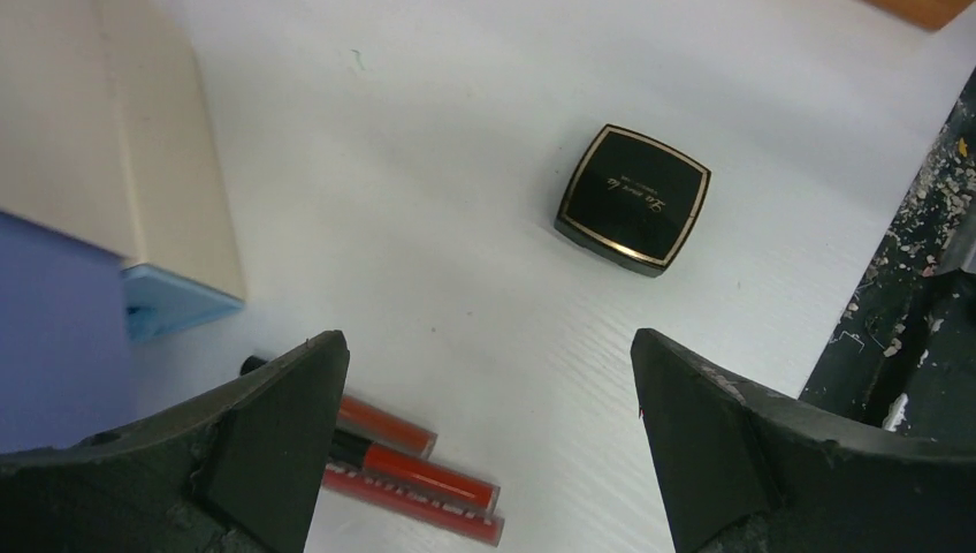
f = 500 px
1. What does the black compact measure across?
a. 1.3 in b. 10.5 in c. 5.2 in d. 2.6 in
d. 2.6 in
